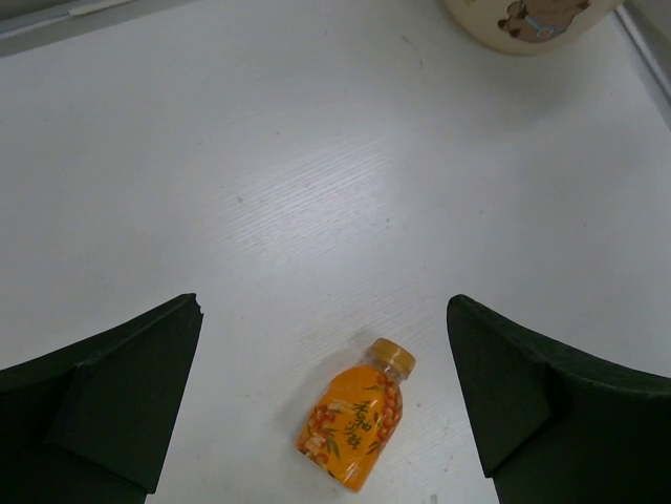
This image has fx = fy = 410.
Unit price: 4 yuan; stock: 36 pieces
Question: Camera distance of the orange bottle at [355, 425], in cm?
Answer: Somewhere near 31.3 centimeters.

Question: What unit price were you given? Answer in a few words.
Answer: 4 yuan

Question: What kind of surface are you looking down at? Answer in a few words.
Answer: A white, flat surface

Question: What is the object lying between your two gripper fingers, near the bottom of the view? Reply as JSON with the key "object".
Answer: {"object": "small orange bottle"}

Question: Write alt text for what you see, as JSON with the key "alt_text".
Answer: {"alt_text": "A small orange bottle with a yellowish cap lies on a white surface between two dark gripper fingers, with part of a cream container bearing a brown cartoon animal at the top right."}

